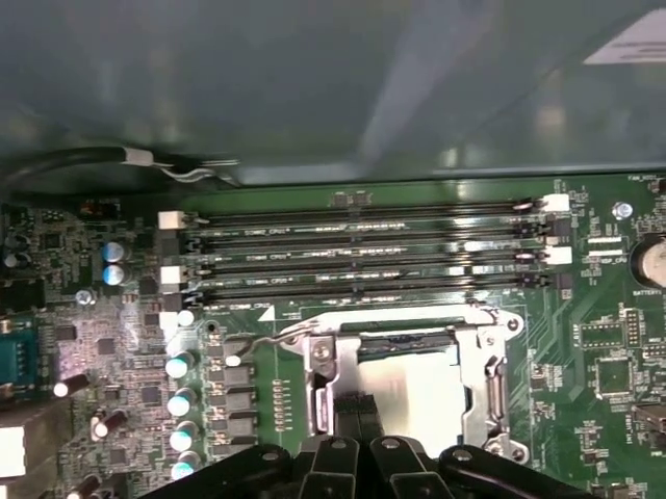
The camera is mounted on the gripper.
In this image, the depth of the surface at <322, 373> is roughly 167 millimetres.
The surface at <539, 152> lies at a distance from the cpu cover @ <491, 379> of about 92 millimetres.
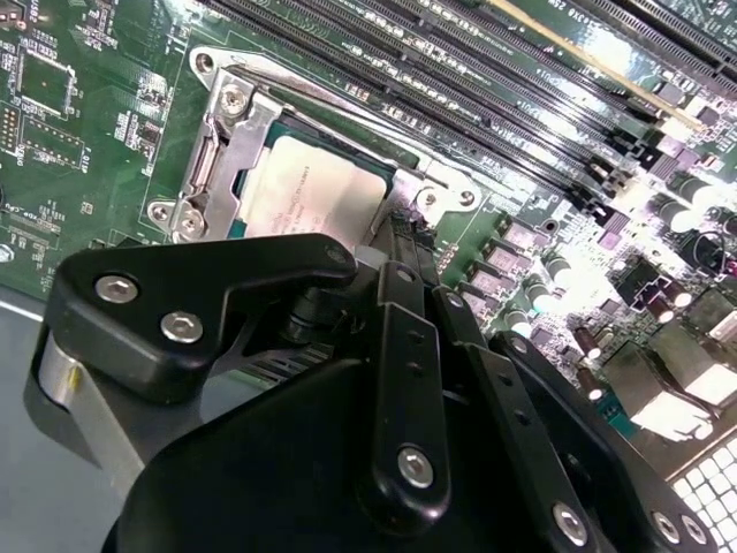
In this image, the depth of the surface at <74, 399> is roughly 73 millimetres.
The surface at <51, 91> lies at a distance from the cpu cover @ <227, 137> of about 59 millimetres.
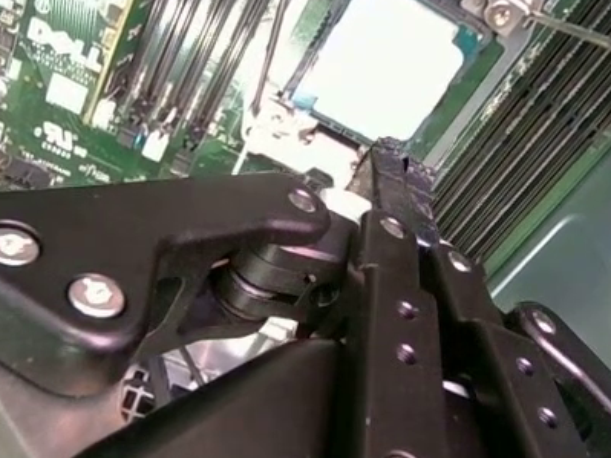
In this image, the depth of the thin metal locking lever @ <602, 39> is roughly 153 millimetres.
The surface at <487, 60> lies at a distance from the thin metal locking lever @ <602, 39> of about 56 millimetres.
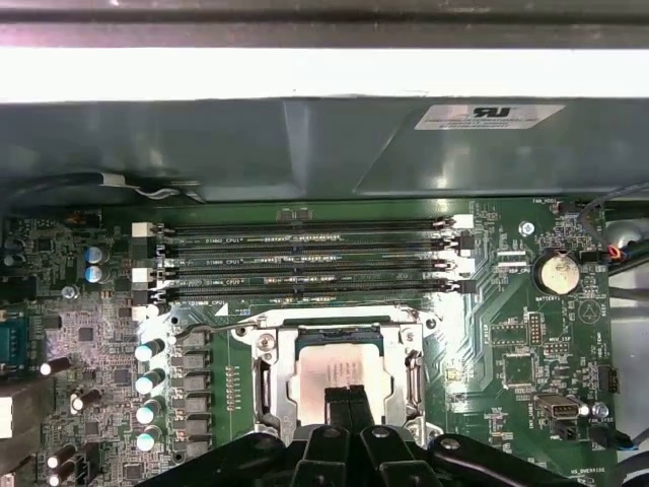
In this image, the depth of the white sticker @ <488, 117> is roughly 94 millimetres.
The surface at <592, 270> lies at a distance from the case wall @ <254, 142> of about 190 millimetres.
